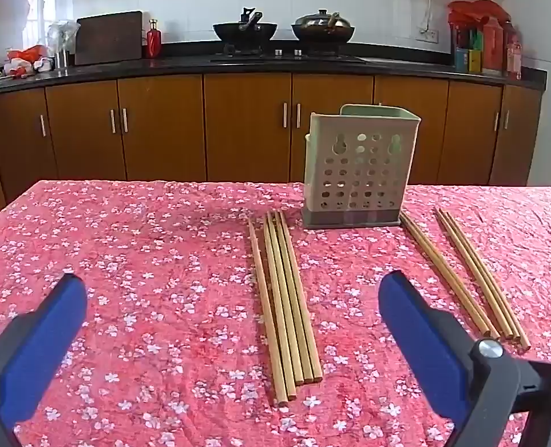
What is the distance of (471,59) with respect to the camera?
5.761 feet

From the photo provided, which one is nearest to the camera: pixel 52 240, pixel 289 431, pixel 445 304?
pixel 289 431

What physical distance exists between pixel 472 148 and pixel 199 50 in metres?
1.62

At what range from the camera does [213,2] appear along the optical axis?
1.68 metres

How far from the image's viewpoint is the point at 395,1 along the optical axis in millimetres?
1771

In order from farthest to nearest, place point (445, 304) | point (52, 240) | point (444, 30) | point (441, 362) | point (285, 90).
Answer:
1. point (444, 30)
2. point (285, 90)
3. point (52, 240)
4. point (445, 304)
5. point (441, 362)

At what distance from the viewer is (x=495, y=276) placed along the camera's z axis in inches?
13.66

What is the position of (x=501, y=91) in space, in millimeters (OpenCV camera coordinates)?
(1251, -654, 1521)

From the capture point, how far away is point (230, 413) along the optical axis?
21.4cm

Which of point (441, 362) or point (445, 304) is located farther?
point (445, 304)

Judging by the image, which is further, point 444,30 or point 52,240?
point 444,30

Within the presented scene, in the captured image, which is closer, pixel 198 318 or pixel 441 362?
pixel 441 362

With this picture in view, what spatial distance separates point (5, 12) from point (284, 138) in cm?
204.2

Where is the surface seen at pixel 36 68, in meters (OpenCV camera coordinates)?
(-1.422, -0.903, 1.599)

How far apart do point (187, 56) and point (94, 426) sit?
1902mm

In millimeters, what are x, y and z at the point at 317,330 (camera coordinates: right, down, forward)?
(37, 91, 291)

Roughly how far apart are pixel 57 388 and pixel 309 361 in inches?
7.52

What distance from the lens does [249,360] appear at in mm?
257

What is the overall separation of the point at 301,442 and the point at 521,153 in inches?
85.59

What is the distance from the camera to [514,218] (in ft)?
1.57

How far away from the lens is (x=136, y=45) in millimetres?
1683

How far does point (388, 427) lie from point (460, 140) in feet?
5.83

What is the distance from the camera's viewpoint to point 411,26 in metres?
1.85
